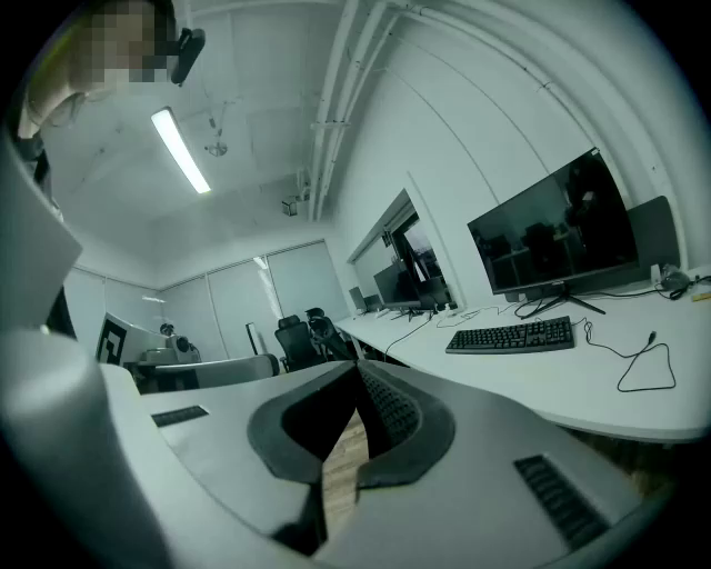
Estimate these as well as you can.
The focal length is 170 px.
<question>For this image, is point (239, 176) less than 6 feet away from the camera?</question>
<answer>nope</answer>
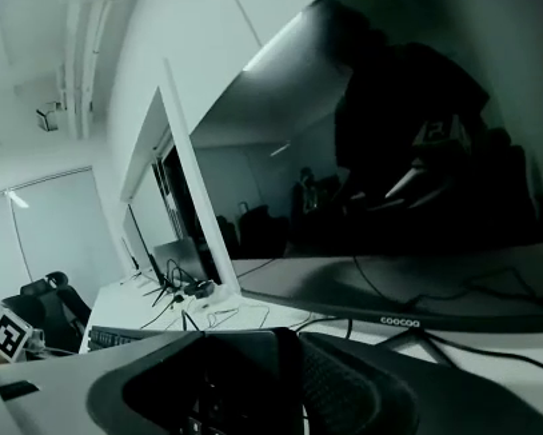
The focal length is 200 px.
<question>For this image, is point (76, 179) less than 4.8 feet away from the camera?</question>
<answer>nope</answer>
